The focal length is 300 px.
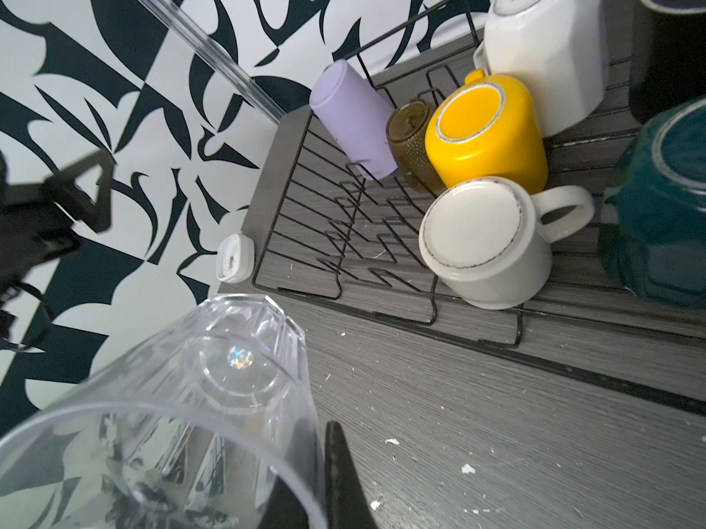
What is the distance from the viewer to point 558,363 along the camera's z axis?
263mm

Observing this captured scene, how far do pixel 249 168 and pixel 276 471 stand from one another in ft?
2.67

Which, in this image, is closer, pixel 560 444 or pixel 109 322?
pixel 560 444

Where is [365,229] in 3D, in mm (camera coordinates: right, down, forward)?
(15, -48, 447)

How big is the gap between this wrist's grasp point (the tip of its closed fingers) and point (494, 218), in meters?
0.20

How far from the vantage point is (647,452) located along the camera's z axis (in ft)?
0.74

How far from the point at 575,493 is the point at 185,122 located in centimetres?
83.4

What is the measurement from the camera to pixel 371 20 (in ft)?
1.72

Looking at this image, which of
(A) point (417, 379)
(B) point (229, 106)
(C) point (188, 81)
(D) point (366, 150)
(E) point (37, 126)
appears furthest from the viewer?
(B) point (229, 106)

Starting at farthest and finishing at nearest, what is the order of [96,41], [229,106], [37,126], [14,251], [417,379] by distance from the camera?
[229,106], [96,41], [37,126], [417,379], [14,251]

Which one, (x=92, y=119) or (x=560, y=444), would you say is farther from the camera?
(x=92, y=119)

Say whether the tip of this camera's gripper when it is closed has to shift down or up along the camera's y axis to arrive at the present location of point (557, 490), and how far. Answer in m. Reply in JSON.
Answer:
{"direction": "down", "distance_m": 0.108}

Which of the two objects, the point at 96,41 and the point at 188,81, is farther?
the point at 188,81

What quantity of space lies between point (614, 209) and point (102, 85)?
2.578 feet

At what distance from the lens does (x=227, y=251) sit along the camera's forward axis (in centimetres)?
62.0

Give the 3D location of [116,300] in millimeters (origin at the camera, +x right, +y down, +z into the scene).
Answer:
(-508, 73, 576)

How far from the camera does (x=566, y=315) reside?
0.26 m

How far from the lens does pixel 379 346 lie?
14.63 inches

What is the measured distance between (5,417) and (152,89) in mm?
663

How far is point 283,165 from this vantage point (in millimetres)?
674

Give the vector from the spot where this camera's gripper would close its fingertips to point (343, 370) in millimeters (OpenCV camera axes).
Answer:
(-2, 81, 298)

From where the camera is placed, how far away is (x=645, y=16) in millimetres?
212

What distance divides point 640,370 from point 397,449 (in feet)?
0.69

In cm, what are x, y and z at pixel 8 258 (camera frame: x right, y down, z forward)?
(-27.8, -0.5, 20.5)

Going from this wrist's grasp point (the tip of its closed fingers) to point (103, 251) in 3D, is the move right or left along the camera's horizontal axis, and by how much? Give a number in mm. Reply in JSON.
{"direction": "left", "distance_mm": 503}

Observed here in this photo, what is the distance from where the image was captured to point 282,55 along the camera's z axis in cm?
63.9

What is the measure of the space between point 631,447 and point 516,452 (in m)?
0.07
